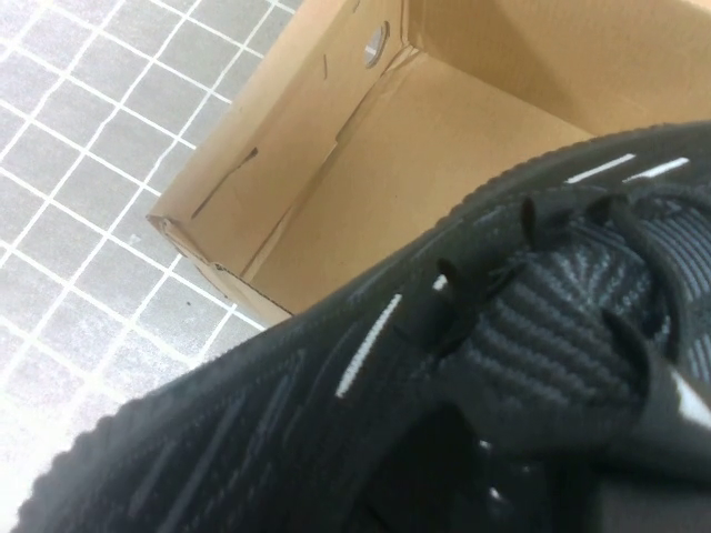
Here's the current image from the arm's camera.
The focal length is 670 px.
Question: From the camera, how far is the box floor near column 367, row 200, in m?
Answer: 0.414

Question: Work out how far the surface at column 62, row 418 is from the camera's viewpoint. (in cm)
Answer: 39.4

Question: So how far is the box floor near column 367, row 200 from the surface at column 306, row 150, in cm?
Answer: 5.3

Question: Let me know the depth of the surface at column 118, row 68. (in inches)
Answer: 18.1

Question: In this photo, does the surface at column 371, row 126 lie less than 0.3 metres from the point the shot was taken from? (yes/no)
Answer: No.

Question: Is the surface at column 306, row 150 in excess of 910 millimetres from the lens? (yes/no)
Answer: No.

